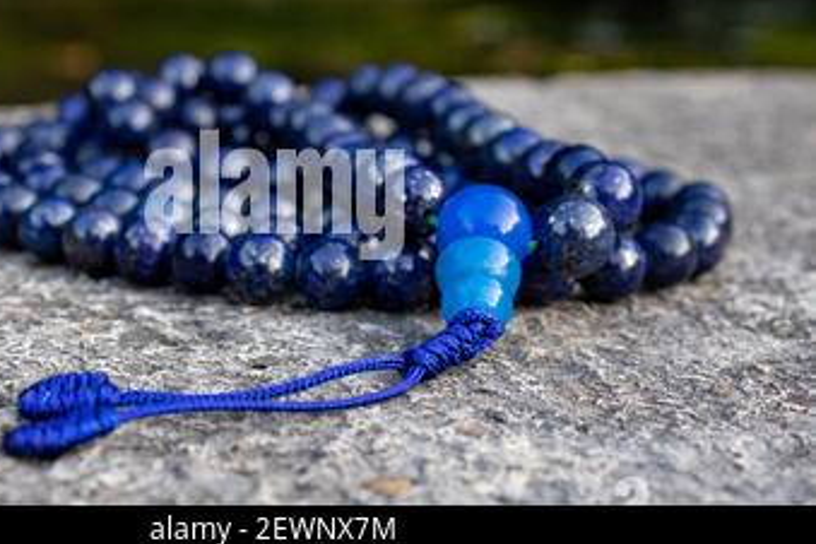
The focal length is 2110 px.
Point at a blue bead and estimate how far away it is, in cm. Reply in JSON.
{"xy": [485, 217], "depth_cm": 26.5}
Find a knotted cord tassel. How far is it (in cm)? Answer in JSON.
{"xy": [114, 408], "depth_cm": 24.1}
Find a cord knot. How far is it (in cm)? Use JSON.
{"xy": [58, 434], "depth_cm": 23.3}
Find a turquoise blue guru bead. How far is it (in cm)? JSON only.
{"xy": [482, 251], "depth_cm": 26.2}
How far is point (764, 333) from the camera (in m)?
0.28
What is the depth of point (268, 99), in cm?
32.3
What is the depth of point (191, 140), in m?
0.33
